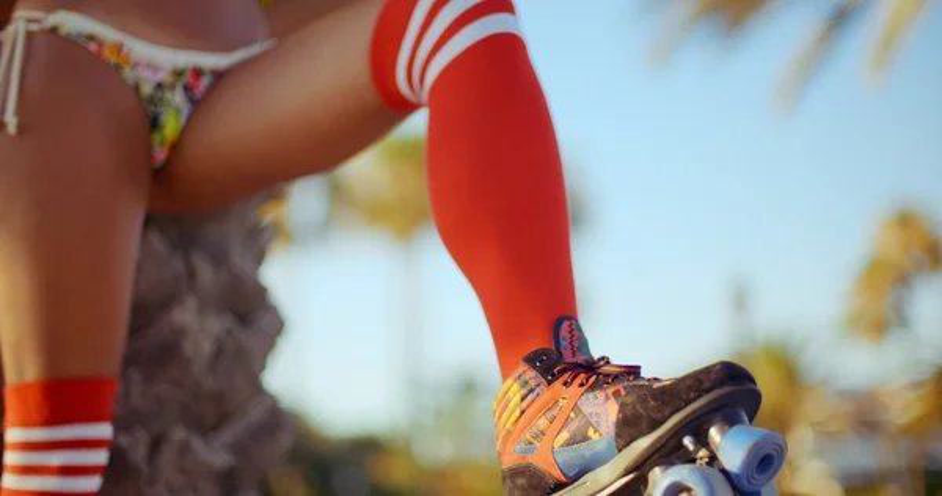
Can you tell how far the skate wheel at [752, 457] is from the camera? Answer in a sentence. In this image, the depth of the skate wheel at [752, 457] is roughly 127 cm.
